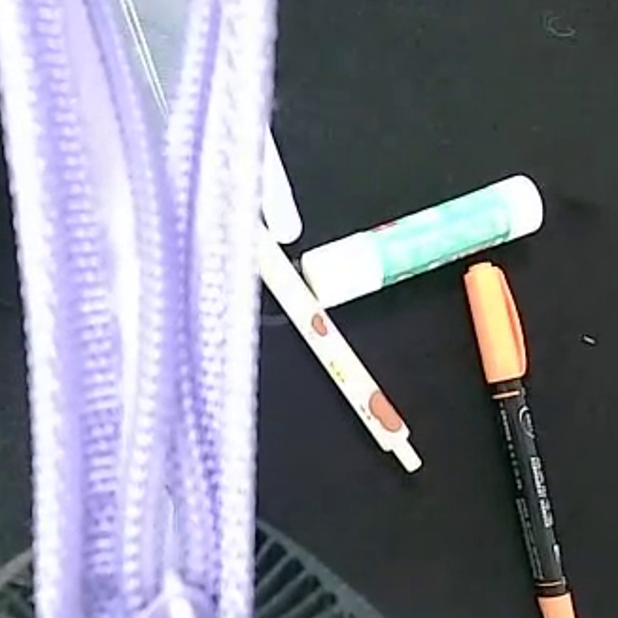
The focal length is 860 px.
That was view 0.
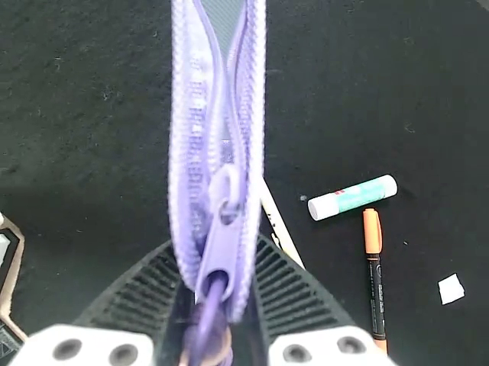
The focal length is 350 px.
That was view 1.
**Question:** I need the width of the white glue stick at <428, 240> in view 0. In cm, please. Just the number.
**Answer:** 1.9

